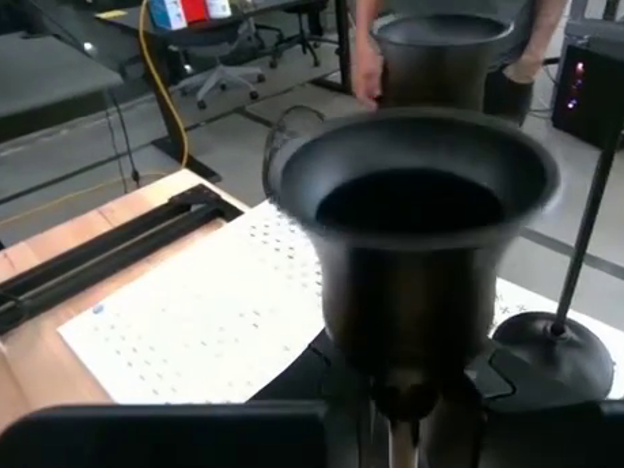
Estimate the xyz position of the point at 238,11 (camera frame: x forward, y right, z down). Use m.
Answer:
(2.314, -0.375, -1.156)

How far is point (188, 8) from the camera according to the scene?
7.016 feet

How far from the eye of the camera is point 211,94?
362.6 cm

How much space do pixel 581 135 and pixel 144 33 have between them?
7.977 ft

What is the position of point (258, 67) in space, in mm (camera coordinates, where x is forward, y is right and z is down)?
(3918, -456, -1469)

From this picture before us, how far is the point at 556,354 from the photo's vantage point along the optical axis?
0.754 ft

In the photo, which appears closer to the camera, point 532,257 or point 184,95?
point 532,257

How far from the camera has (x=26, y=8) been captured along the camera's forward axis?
117.3 centimetres

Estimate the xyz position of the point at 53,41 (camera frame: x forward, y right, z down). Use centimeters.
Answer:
(114.0, -63.4, -47.6)

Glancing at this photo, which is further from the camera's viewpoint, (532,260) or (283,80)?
(283,80)

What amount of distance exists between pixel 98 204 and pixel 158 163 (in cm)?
47.2

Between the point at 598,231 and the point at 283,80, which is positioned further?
the point at 283,80

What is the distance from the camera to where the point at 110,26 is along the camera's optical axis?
2.437 meters

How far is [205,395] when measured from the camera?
270mm

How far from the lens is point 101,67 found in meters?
0.935

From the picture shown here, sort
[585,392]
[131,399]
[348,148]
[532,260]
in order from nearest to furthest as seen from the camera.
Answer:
[348,148] < [585,392] < [131,399] < [532,260]

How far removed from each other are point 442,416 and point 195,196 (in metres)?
0.691

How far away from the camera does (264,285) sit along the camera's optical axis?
1.109ft

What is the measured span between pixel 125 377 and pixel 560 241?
74.26 inches

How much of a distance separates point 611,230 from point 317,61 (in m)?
3.018

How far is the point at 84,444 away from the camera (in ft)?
0.120

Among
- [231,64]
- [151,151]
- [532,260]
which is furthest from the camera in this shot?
[231,64]

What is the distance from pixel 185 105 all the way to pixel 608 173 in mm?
3634
